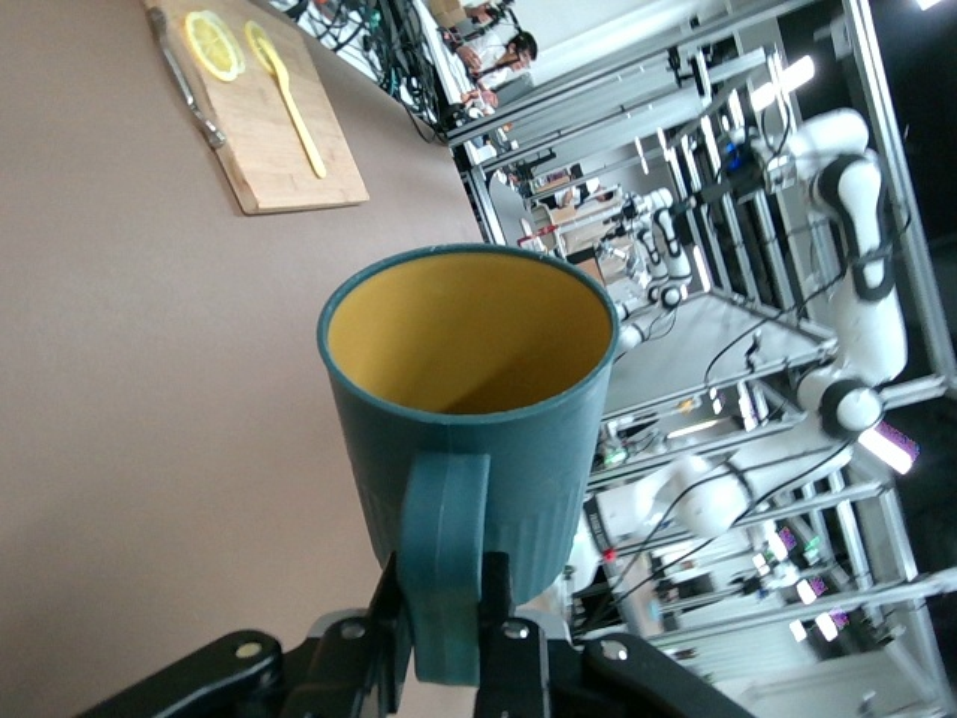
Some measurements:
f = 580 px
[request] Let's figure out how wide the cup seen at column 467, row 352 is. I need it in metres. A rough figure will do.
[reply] 0.07 metres
